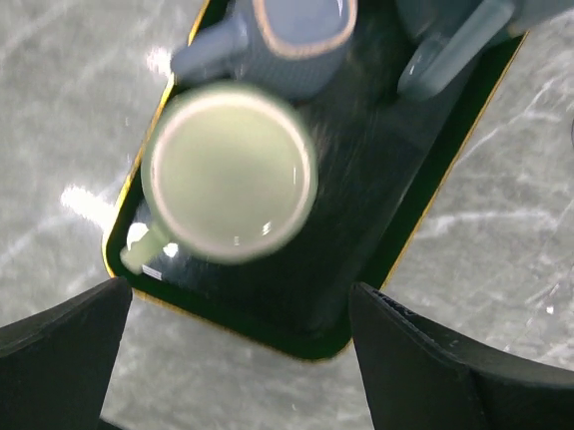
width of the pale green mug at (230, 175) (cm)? 7.9 centimeters
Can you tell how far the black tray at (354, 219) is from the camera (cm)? 27.5 centimeters
